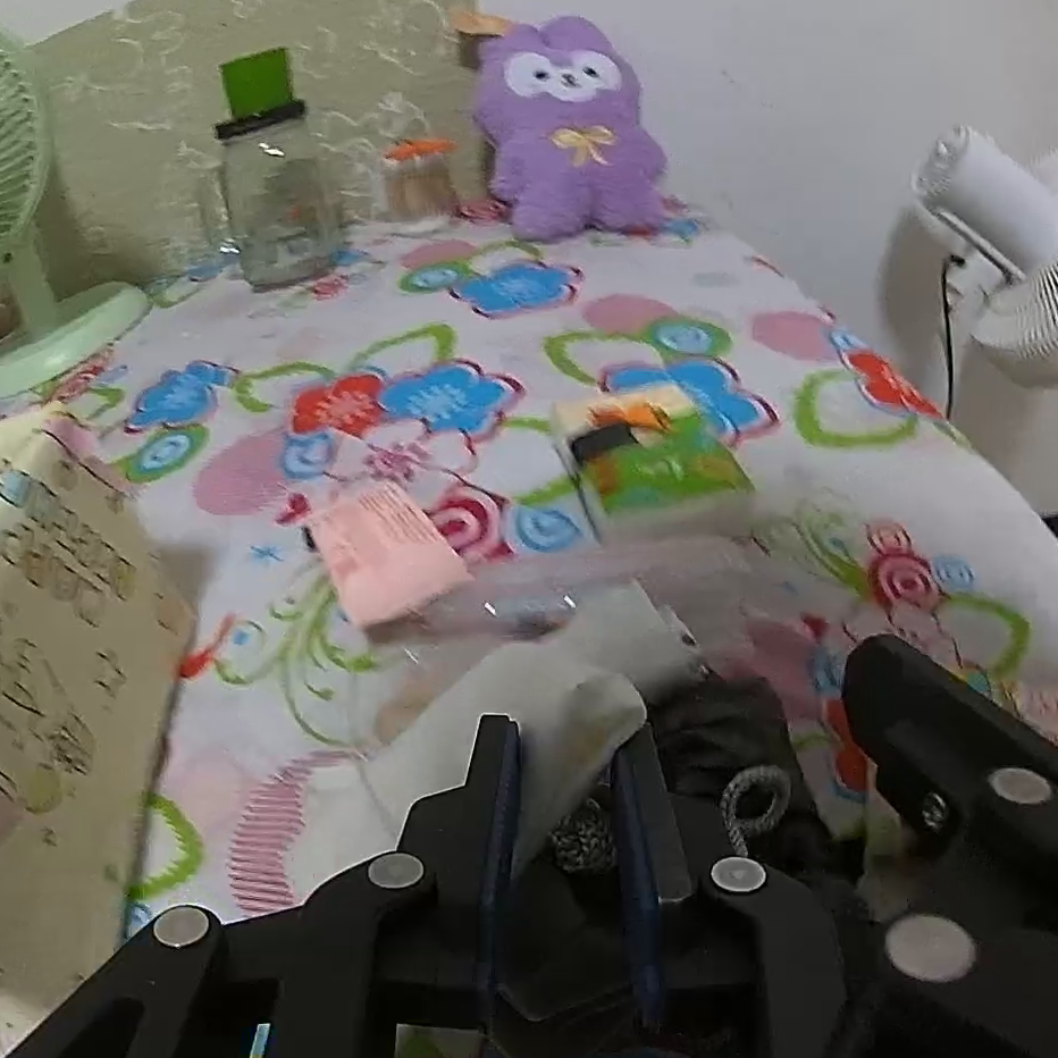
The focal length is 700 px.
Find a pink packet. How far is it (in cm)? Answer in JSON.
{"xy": [392, 561], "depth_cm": 21.5}
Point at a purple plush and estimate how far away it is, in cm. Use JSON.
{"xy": [568, 129], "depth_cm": 44.8}
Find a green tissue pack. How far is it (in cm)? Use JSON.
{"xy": [653, 459], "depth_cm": 23.5}
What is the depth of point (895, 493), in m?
0.252
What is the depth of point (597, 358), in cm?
34.2
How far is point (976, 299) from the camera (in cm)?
57.2
